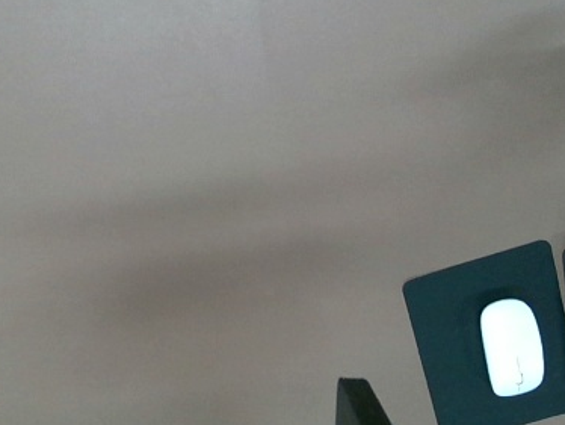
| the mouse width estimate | 6.1 cm. |
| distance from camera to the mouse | 61.6 cm. |
